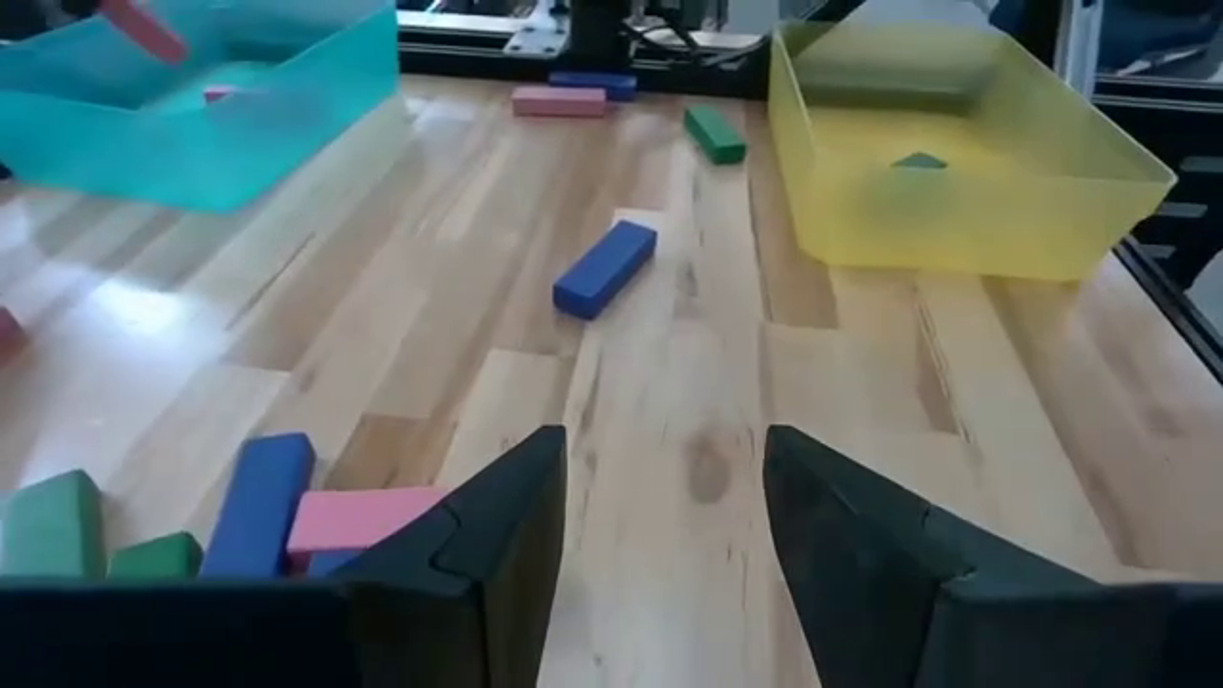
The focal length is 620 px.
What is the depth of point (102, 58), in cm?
46.0
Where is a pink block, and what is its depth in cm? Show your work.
Location: (541, 102)
Opposite edges: (513, 101), (606, 101)
Size in the image = 606 - 513 = 93 px
Physical size ~ 7.6 cm
Depth = focal length * physical size / size in the image = 620 * 7.6 / 93 = 50.7 cm
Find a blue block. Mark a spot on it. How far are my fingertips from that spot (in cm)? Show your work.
Where the fingertips would meet: pixel (673, 457), depth ~ 11.0 cm
Blue block: pixel (600, 274), depth ~ 32.9 cm
Forward = object depth - fingertip depth = 32.9 - 11.0 = 21.9 cm
Right of the fingertips ~ -1.8 cm
Down from the fingertips ~ -5.9 cm
Straight-line distance = sqrt(forward**2 + right**2 + down**2) = sqrt(21.9**2 + (-1.8)**2 + (-5.9)**2) = 22.8 cm
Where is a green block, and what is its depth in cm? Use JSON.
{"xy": [723, 146], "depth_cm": 45.0}
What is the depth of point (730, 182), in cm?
43.7
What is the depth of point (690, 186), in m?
0.43
